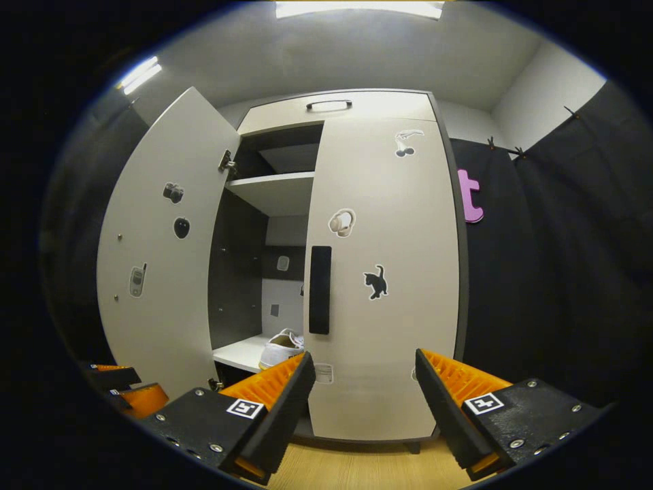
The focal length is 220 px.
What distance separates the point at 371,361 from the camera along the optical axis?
0.301m

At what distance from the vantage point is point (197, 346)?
1.174 feet

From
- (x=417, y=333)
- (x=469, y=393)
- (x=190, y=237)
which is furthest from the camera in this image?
(x=190, y=237)

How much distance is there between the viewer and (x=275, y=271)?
705 mm

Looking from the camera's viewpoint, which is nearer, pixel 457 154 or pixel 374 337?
pixel 374 337

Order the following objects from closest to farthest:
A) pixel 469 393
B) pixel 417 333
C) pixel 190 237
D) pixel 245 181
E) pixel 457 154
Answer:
pixel 469 393 → pixel 417 333 → pixel 190 237 → pixel 245 181 → pixel 457 154

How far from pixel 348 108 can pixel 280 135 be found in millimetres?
187

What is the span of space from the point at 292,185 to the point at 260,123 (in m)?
0.236

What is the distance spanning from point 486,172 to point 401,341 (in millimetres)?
950

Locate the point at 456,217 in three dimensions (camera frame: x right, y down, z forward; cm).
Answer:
(21.8, -5.5, 31.6)

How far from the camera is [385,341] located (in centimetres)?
30.3

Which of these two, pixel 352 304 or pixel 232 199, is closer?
pixel 352 304

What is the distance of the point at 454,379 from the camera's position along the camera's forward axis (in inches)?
3.31

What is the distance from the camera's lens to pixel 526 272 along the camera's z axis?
1.884 feet

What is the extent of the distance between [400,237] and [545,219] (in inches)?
31.56

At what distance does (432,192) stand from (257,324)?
2.171ft

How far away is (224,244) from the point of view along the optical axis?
0.504 meters

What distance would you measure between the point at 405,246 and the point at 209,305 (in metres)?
0.441

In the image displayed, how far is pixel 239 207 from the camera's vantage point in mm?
559

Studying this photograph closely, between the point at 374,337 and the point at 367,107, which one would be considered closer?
the point at 374,337

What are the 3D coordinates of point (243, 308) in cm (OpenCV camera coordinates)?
(-25.1, 20.8, 58.7)

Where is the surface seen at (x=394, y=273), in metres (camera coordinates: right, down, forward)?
(0.105, 0.051, 0.322)

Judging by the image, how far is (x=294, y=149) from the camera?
1.853ft
